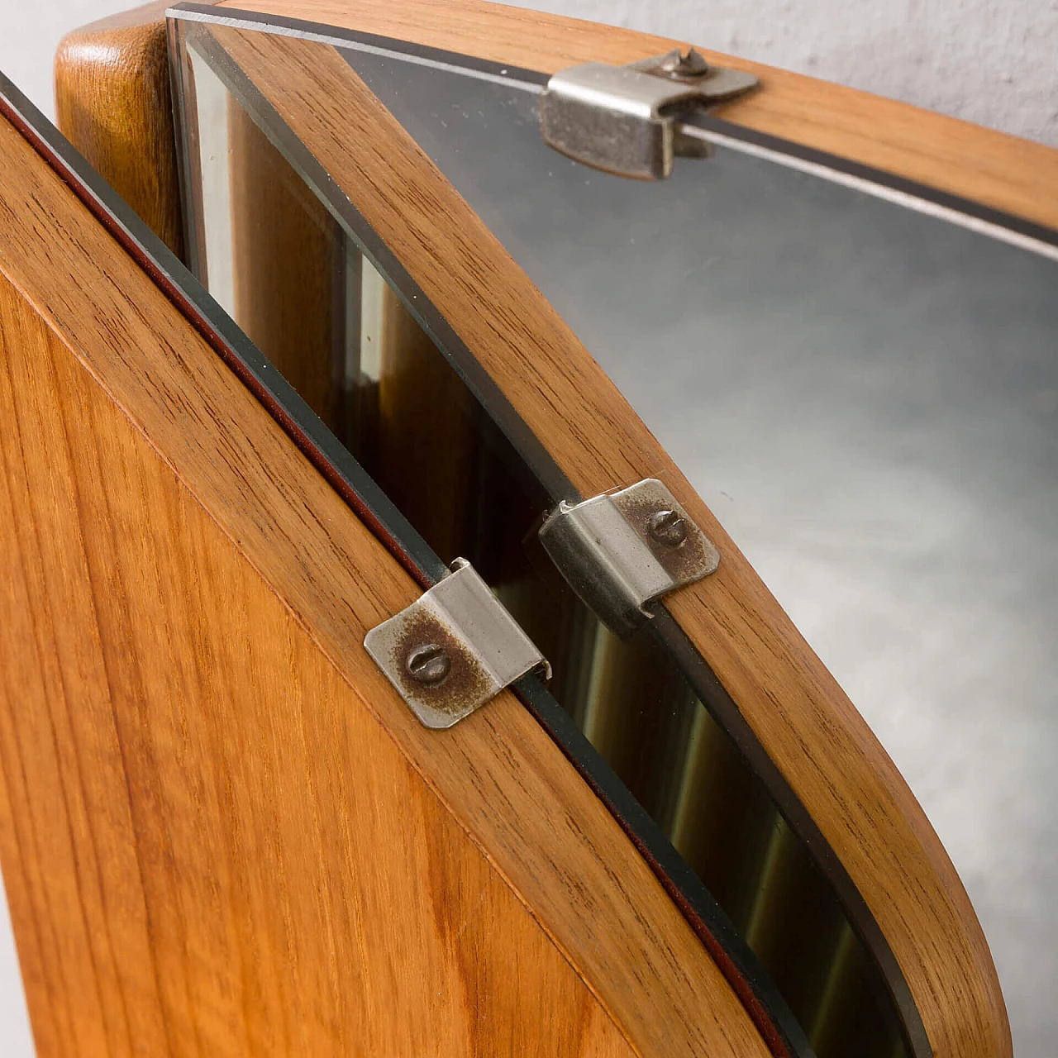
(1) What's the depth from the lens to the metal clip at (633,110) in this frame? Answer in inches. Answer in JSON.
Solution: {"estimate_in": 7.7}
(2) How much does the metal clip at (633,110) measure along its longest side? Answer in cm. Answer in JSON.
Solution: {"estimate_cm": 2.6}
